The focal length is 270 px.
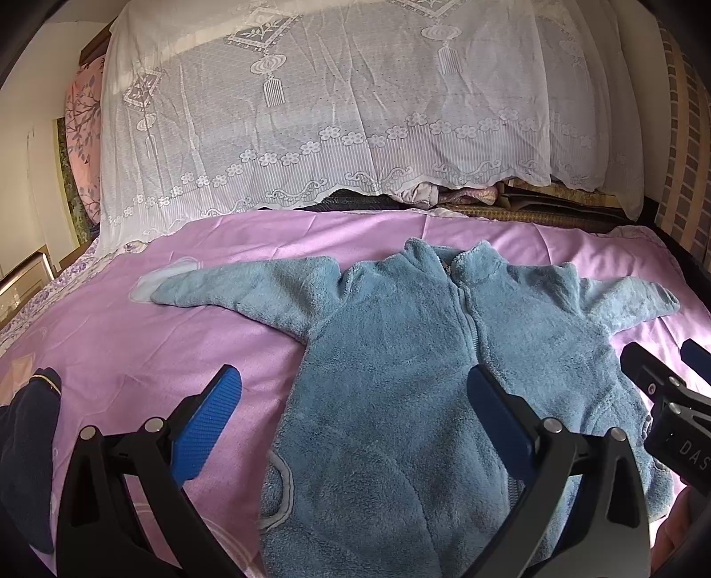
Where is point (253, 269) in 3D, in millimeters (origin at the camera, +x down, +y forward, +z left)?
(-35, 411, 157)

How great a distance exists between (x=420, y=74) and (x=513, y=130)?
0.263m

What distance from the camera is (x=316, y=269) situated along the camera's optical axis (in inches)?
14.11

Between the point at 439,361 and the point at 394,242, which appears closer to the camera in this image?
the point at 439,361

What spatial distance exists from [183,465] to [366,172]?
71.1cm

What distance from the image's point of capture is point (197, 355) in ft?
0.852

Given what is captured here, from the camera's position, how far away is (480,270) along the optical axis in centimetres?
37.1

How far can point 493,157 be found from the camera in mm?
544

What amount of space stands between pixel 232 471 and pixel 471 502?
0.175 m

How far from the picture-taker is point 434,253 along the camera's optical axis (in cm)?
39.6

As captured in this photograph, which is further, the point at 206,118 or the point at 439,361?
the point at 206,118

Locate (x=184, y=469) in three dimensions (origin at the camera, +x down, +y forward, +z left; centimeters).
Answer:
(5.4, 5.7, 5.1)

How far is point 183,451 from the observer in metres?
0.060

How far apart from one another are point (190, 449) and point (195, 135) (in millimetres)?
852

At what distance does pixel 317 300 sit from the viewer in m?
0.322

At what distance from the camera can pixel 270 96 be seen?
56.2cm

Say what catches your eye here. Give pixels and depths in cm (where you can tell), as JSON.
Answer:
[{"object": "dark navy garment", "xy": [27, 445]}, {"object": "white lace cloth", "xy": [338, 102]}, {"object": "blue fleece zip jacket", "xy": [422, 378], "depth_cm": 22.6}, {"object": "pink bedsheet", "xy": [133, 338], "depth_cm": 29.1}]

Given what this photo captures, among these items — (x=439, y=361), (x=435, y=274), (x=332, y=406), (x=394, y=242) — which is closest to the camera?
(x=332, y=406)
